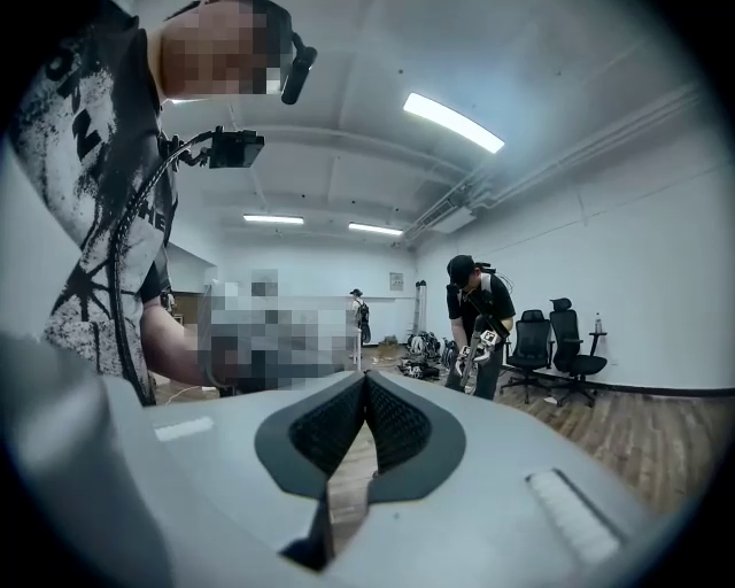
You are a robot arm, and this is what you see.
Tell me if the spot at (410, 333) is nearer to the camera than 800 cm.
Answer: Yes.
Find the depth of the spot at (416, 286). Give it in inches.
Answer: Around 200.7 in.
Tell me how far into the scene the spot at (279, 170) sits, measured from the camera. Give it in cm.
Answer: Around 249.5 cm.
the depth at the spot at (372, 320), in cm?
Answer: Around 475.8 cm.
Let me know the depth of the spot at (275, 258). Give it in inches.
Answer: Around 161.7 in.
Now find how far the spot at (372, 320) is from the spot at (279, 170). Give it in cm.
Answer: Around 407.0 cm.
